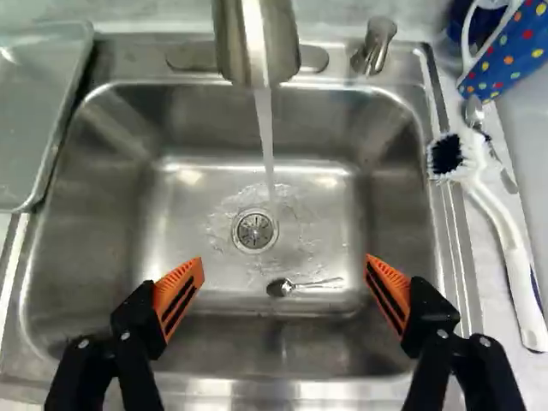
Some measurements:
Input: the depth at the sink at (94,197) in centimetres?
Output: 33.6 centimeters
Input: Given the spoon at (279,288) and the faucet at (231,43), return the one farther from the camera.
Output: the spoon
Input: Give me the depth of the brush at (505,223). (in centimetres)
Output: 25.9 centimeters
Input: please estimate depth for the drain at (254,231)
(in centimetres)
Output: 49.3 centimeters
